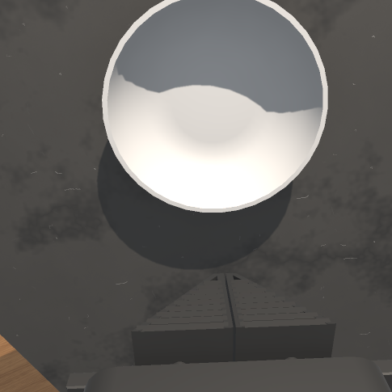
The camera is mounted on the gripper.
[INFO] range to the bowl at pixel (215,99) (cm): 28
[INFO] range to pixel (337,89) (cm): 28
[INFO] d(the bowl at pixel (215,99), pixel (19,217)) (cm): 17
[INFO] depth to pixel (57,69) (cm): 27
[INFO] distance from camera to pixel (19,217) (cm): 32
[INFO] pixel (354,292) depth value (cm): 36
